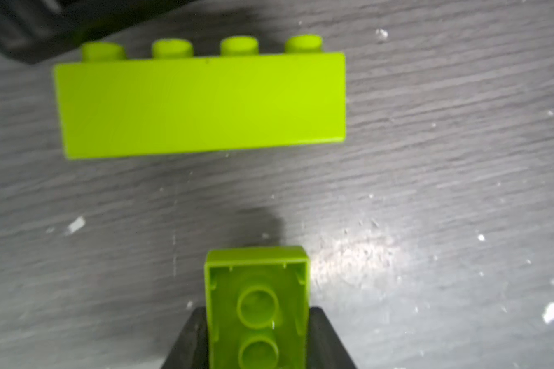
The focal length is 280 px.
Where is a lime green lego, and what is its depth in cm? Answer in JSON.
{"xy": [175, 102], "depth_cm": 6.1}
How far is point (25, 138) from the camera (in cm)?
8.8
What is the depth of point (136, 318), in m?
0.100
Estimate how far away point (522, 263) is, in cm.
11.2
